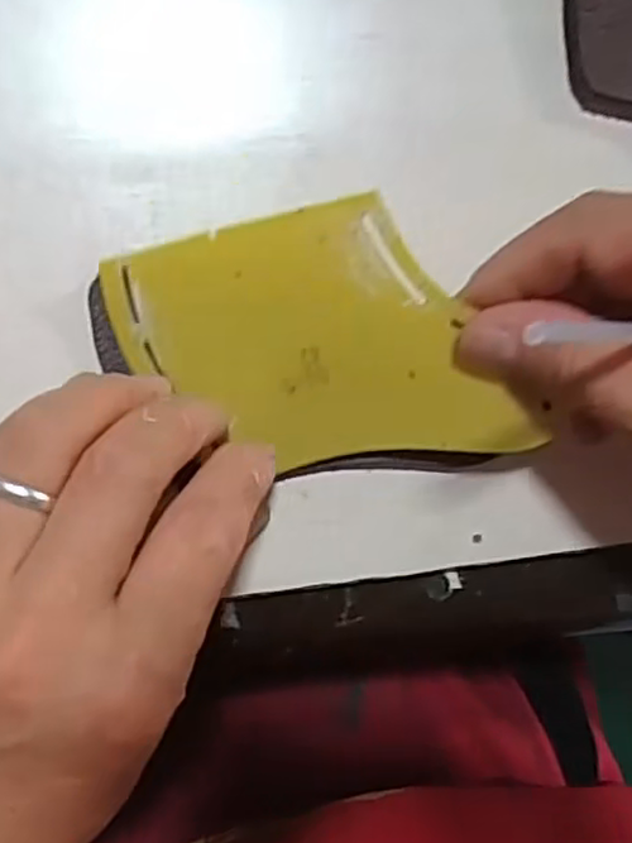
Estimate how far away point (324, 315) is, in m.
0.23
